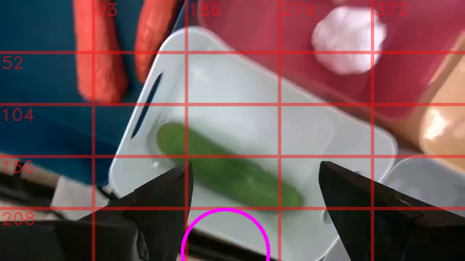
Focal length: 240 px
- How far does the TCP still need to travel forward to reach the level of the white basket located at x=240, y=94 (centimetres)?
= 14.3
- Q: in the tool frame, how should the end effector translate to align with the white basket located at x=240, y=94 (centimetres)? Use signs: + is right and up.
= (-0.5, 1.0)
